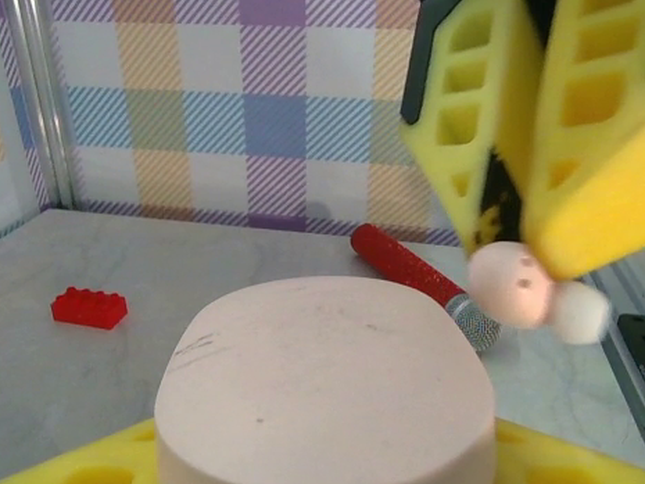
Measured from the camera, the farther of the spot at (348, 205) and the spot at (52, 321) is the spot at (348, 205).
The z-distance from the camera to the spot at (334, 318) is 0.079 metres.
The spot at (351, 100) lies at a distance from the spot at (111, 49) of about 0.341 metres.
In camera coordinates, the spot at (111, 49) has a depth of 0.748 metres.
